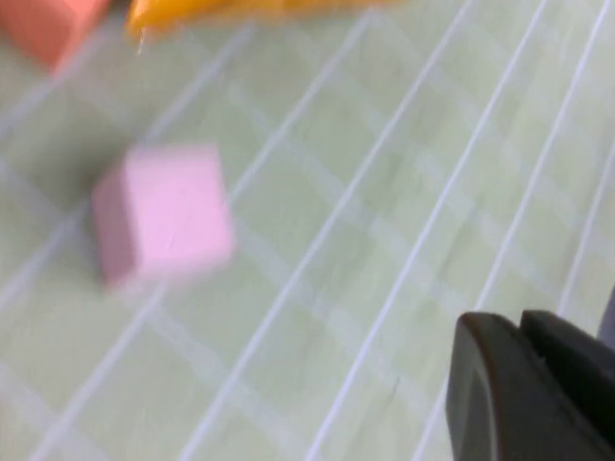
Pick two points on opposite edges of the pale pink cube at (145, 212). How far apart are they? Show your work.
True size ≈ 4.9 cm
Opposite edges: (95, 221), (225, 200)
Size in the image = sqrt((225 - 95)^2 + (221 - 200)^2) = 132 px
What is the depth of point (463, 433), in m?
0.106
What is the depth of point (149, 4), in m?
0.268
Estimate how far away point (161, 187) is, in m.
0.240
